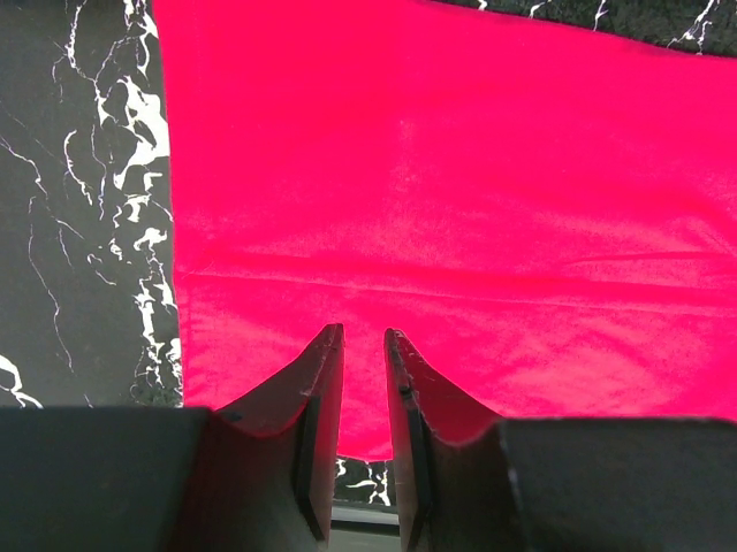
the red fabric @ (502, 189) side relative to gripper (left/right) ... right
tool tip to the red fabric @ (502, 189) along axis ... 0.101 metres
